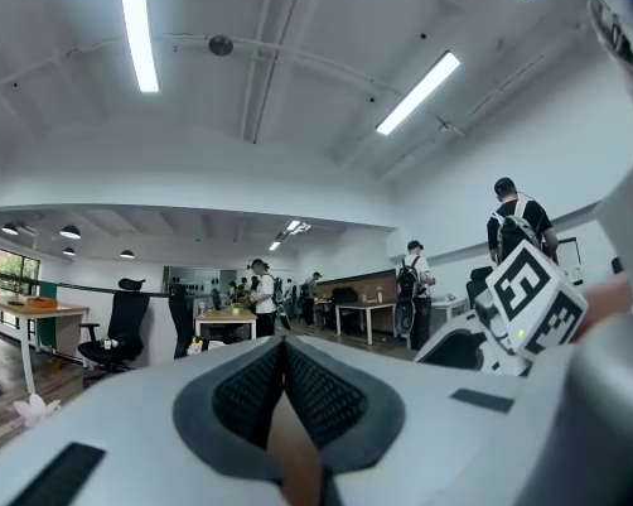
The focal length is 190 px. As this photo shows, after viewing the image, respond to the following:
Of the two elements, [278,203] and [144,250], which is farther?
[144,250]

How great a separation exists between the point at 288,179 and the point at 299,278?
135.75 inches

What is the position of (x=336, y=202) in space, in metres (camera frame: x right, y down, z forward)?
(0.332, -0.823, 3.076)

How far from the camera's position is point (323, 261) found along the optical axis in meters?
5.931

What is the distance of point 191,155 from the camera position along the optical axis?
2.176 metres

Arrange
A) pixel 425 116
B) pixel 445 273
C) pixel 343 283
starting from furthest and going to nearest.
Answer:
pixel 343 283 > pixel 445 273 > pixel 425 116

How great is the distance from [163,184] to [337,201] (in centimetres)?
264.9

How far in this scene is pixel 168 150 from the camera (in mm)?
2026

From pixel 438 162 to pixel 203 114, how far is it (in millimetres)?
3778

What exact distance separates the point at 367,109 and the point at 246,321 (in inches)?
131.07

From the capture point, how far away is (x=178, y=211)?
2104 mm

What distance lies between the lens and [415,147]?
9.121 feet

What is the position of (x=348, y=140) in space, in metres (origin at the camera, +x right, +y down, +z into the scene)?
(0.595, -1.878, 2.942)

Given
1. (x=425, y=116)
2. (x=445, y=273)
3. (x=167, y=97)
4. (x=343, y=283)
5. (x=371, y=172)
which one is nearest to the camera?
(x=167, y=97)

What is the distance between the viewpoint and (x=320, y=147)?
3.075 meters

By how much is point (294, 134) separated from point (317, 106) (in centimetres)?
62.0

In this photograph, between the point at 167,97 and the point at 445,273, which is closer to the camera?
the point at 167,97

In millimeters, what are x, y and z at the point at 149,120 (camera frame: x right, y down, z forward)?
(-2461, -2043, 1808)

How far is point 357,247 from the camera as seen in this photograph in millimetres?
5016

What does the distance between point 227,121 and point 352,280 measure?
15.016 ft

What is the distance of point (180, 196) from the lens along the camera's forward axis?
204.1 centimetres

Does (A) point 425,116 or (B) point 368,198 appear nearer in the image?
(A) point 425,116

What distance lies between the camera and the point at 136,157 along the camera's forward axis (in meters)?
1.798
